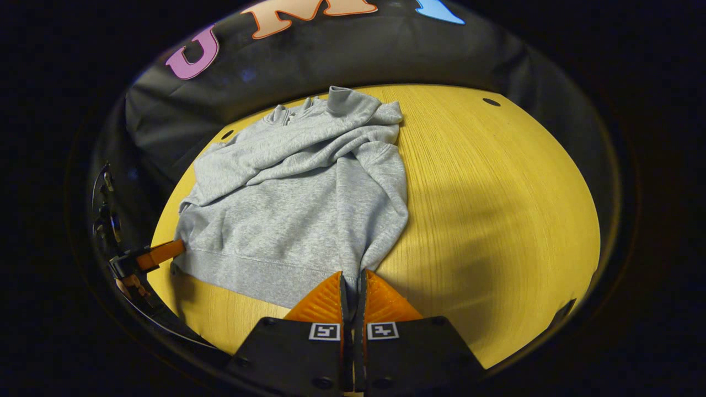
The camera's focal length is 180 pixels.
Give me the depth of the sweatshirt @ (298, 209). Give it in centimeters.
The camera is 19.5 centimeters from the sweatshirt @ (298, 209).

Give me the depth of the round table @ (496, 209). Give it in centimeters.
The camera is 16.0 centimeters from the round table @ (496, 209).

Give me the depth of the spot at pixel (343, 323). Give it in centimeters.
The camera is 7.1 centimeters from the spot at pixel (343, 323).

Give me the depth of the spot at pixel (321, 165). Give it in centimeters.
The camera is 23.0 centimeters from the spot at pixel (321, 165).

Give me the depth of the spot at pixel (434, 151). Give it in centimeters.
The camera is 23.0 centimeters from the spot at pixel (434, 151).

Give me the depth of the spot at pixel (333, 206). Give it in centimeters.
The camera is 19.8 centimeters from the spot at pixel (333, 206).

